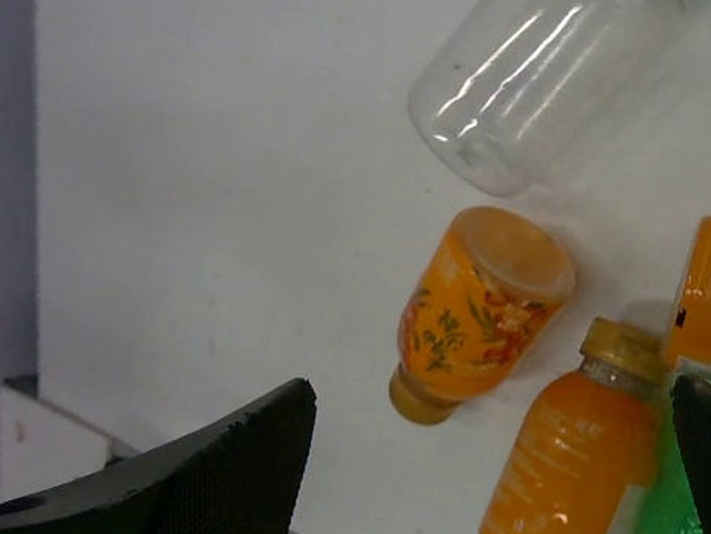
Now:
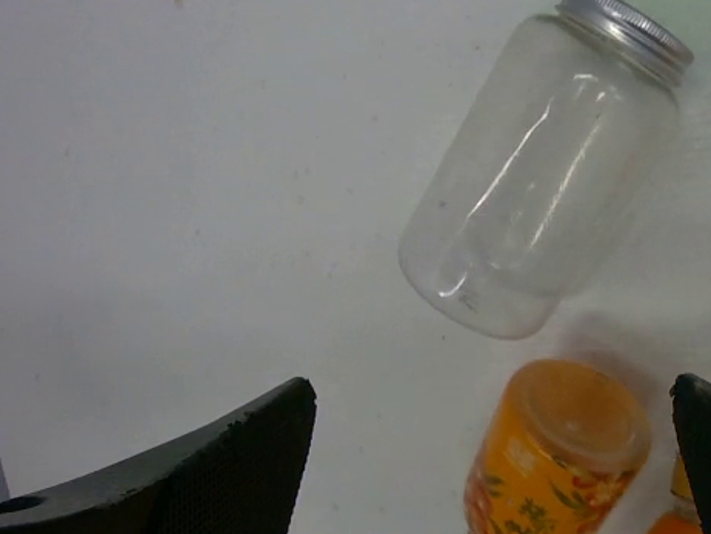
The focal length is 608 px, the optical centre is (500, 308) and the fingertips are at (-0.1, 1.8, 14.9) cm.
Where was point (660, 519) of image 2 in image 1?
[564, 375]
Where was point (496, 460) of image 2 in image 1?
[429, 275]
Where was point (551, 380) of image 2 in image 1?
[496, 222]
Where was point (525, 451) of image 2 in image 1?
[453, 263]
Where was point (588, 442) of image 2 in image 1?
[511, 272]
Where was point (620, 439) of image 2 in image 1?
[542, 282]
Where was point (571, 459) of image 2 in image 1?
[489, 277]
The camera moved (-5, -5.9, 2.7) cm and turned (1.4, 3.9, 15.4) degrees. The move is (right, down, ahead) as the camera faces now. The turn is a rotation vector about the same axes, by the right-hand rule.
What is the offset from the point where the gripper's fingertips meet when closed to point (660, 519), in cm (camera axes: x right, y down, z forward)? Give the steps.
In image 1: (564, 375)
Lens distortion: small
Without the rotation = (564, 375) rotated by (-1.4, -3.9, -15.4) degrees = (540, 376)
Disparity in y = 376 - 519 = -143 px
Pixels from centre = 376 - 308 = 68 px
Depth = (focal length * move down - pixels from centre * move ahead) / disparity = (608 * (-5.9) - 68 * 2.7) / (-143) = (-3587.2 - 183.6) / (-143) = -3770.8 / (-143) = 26.4 cm
Right of the camera = (x - centre x) * depth / focal length = (660 - 500) * 26.4 / 608 = 6.9 cm
Down from the camera = (y - centre y) * depth / focal length = (519 - 308) * 26.4 / 608 = 9.2 cm
From the fingertips = (right, down, depth) - fingertips = (6.9, 9.2, 26.4) - (-0.1, 1.8, 14.9) = (7.0, 7.4, 11.5) cm
Between the fingers? no
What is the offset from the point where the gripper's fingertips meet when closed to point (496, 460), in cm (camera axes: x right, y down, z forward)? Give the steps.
In image 1: (429, 275)
Lens distortion: small
Without the rotation = (429, 275) rotated by (-1.4, -3.9, -15.4) degrees = (383, 315)
Disparity in y = 315 - 460 = -145 px
Pixels from centre = 315 - 308 = 7 px
Depth = (focal length * move down - pixels from centre * move ahead) / disparity = (608 * (-5.9) - 7 * 2.7) / (-145) = (-3587.2 - 18.9) / (-145) = -3606.1 / (-145) = 24.9 cm
Right of the camera = (x - centre x) * depth / focal length = (496 - 500) * 24.9 / 608 = -0.2 cm
Down from the camera = (y - centre y) * depth / focal length = (460 - 308) * 24.9 / 608 = 6.2 cm
From the fingertips = (right, down, depth) - fingertips = (-0.2, 6.2, 24.9) - (-0.1, 1.8, 14.9) = (-0.1, 4.4, 10.0) cm
Between the fingers? no
